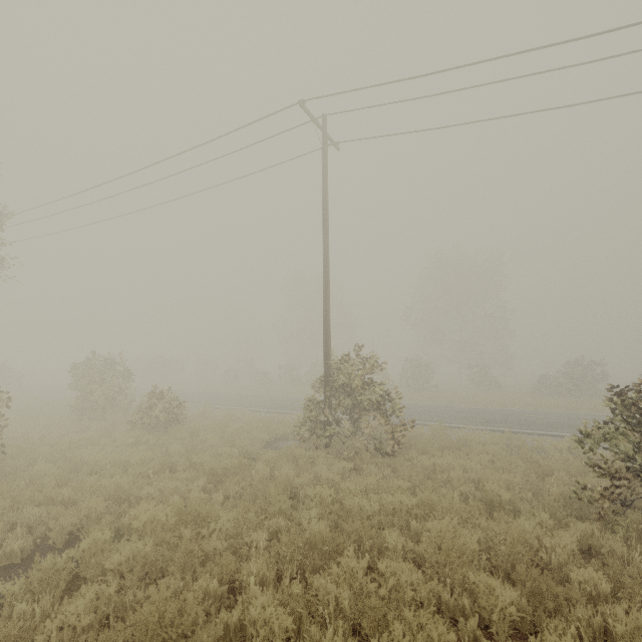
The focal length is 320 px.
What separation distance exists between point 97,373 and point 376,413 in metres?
14.8

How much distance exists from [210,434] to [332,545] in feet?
28.1

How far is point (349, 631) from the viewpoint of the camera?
12.8ft

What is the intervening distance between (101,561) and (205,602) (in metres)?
2.01

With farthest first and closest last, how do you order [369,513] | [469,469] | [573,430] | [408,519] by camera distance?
[573,430] → [469,469] → [408,519] → [369,513]

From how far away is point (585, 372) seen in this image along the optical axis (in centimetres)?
2522

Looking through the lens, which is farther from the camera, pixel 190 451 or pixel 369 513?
pixel 190 451

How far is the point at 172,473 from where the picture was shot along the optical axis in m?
8.80

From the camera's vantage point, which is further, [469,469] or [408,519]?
[469,469]

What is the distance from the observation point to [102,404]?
15898mm

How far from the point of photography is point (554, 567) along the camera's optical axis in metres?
4.95

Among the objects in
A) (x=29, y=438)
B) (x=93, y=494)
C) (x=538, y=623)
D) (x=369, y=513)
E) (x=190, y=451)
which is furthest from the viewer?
(x=29, y=438)

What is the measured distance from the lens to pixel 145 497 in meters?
7.34

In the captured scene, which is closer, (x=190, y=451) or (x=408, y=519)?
(x=408, y=519)

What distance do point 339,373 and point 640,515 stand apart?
715 cm

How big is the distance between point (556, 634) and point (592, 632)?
56cm

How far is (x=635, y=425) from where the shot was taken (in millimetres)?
6191

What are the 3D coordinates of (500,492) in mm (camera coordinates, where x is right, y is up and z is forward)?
(3839, -3667, 6883)

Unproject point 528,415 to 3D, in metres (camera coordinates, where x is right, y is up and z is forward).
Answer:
(10.90, -4.99, 16.89)

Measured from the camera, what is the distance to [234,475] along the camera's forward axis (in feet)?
27.1

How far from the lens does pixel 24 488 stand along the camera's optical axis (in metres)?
7.64

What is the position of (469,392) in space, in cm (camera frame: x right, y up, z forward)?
(1353, -651, 2916)
